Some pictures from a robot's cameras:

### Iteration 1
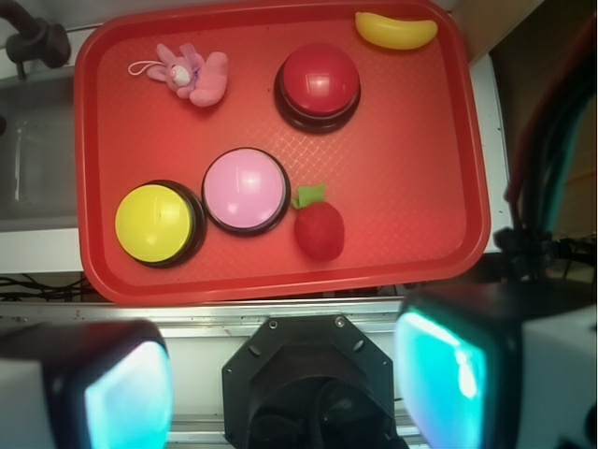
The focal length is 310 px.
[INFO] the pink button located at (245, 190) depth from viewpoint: 279 mm
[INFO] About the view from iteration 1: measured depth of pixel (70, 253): 295 mm

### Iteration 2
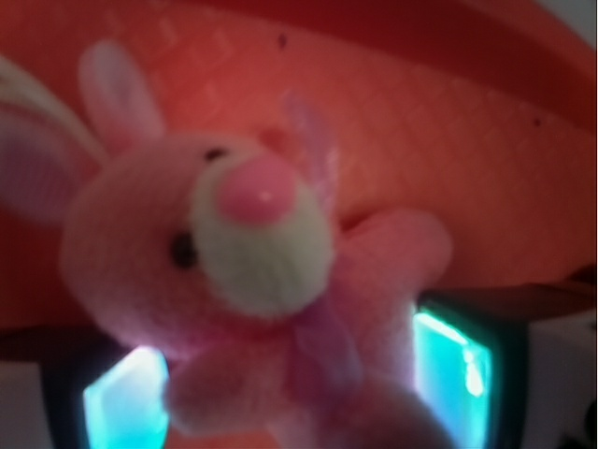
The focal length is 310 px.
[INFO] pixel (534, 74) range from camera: 74 mm
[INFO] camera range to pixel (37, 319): 61 mm
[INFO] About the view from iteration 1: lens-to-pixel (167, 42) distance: 316 mm
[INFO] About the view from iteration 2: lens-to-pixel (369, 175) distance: 70 mm
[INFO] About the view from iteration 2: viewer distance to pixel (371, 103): 69 mm
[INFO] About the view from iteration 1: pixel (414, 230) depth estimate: 309 mm
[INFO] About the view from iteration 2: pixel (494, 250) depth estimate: 77 mm
